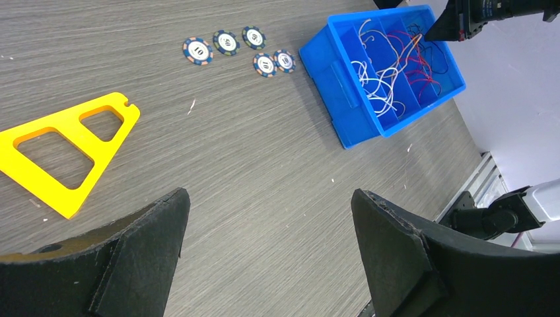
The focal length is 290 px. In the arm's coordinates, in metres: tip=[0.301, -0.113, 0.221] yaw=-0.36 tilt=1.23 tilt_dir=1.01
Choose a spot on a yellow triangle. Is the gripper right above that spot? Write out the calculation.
Yellow triangle: pixel (65, 199)
Where the gripper would land: (182, 224)
Gap right in the image ≈ -0.112 m
Gap up in the image ≈ 0.016 m
Image right, in the arm's axes = (cos(yaw), sin(yaw)) = (cos(-0.36), sin(-0.36)) = (0.936, -0.352)
Image up, in the arm's axes = (-sin(yaw), cos(yaw)) = (0.352, 0.936)
Move = gap right × image right + gap up × image up = -0.112 × (0.936, -0.352) + 0.016 × (0.352, 0.936) = (-0.099, 0.054) m
New position = tip + move = (0.301, -0.113) + (-0.099, 0.054) = (0.202, -0.059) m
Length of the move = √((-0.099)² + 0.054²) = 0.113 m
Lined up (within 0.02 m)? 0.113 ≥ 0.02, so no
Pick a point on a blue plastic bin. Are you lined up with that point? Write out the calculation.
Blue plastic bin: pixel (333, 49)
Where the gripper would land: (182, 224)
Gap right in the image ≈ 0.181 m
Gap up in the image ≈ 0.262 m
Image right, in the arm's axes = (cos(yaw), sin(yaw)) = (cos(-0.36), sin(-0.36)) = (0.936, -0.352)
Image up, in the arm's axes = (-sin(yaw), cos(yaw)) = (0.352, 0.936)
Move = gap right × image right + gap up × image up = 0.181 × (0.936, -0.352) + 0.262 × (0.352, 0.936) = (0.262, 0.182) m
New position = tip + move = (0.301, -0.113) + (0.262, 0.182) = (0.563, 0.069) m
Length of the move = √(0.262² + 0.182²) = 0.319 m
Lined up (within 0.02 m)? 0.319 ≥ 0.02, so no
